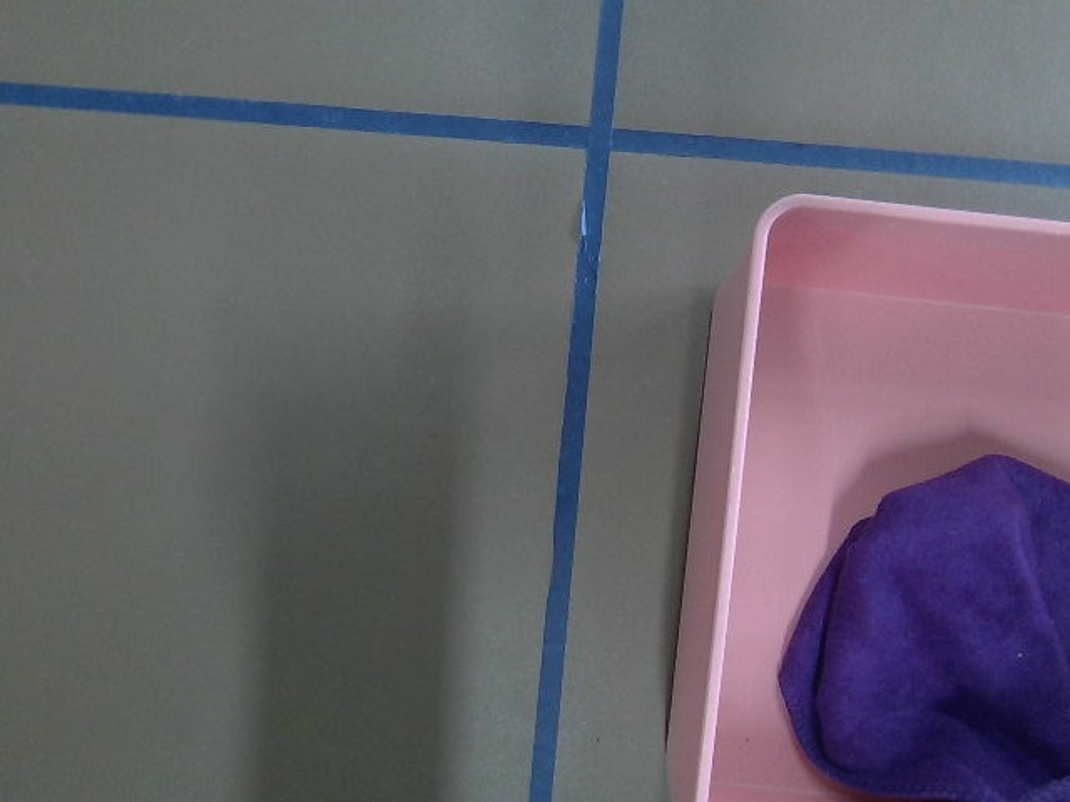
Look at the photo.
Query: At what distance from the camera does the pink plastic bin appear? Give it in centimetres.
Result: 33.9 cm.
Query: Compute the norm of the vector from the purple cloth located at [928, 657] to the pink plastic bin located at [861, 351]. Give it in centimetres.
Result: 13.0 cm.
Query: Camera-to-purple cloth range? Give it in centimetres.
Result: 31.7 cm.
